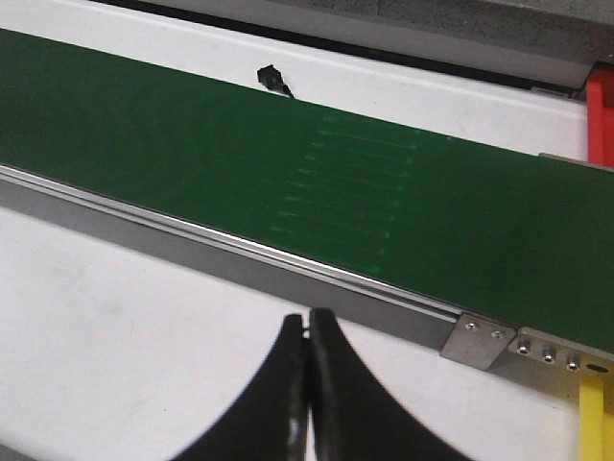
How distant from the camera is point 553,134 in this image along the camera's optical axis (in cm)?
48.1

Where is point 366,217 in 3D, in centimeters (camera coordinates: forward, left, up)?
(33.4, -4.4, 0.1)

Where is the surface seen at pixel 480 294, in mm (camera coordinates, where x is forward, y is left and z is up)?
(298, -110, -47)

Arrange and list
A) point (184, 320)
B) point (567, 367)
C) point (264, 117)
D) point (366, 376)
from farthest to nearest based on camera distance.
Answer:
point (264, 117) > point (184, 320) > point (567, 367) > point (366, 376)

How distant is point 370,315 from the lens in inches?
13.97

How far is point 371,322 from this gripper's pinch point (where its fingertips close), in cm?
25.0

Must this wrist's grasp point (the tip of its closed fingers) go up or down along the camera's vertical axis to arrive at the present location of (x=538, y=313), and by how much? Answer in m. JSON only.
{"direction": "down", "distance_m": 0.025}

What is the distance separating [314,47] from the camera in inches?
22.51

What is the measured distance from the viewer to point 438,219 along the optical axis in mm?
333

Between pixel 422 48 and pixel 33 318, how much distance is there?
0.462 metres

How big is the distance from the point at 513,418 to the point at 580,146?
0.942 ft

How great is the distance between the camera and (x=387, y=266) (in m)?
0.311

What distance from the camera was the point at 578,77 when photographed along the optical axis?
1.623 feet

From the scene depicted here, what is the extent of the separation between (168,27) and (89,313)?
388mm

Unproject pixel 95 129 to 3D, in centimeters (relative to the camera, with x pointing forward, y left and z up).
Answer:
(38.8, 17.0, 7.3)

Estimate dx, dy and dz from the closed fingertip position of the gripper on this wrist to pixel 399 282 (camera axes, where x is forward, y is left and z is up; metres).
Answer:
(0.187, -0.058, -0.009)

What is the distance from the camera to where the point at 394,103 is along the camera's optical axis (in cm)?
51.1

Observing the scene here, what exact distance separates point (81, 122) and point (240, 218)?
0.171 metres

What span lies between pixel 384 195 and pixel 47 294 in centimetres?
27.4

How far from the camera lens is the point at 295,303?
0.373 m

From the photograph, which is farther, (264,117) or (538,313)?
(264,117)

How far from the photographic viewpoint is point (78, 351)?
0.348 meters

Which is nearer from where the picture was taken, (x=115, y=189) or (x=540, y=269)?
(x=540, y=269)

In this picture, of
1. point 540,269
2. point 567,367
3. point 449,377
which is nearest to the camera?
point 567,367

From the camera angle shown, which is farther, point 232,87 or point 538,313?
point 232,87

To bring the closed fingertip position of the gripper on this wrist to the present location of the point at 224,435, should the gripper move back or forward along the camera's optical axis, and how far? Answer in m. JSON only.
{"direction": "back", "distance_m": 0.050}

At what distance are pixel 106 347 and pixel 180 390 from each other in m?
0.067
